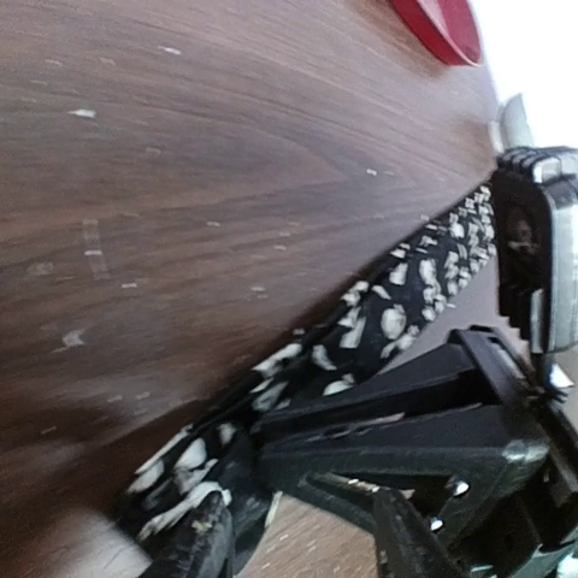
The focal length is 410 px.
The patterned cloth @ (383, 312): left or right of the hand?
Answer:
Right
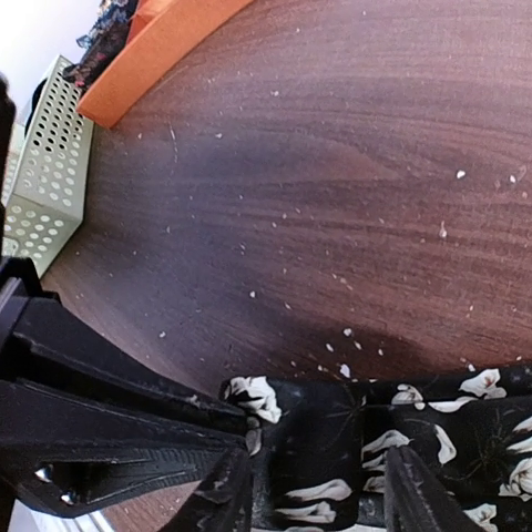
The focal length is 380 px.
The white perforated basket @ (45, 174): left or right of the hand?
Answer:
Left
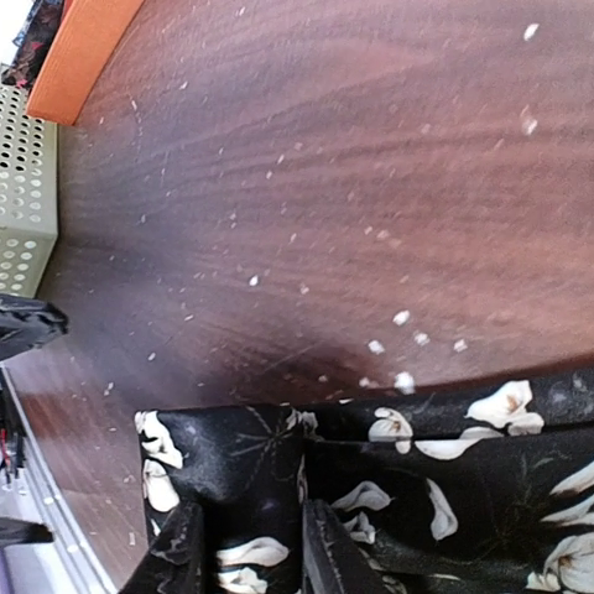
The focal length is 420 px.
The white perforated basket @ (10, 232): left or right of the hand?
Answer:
Left
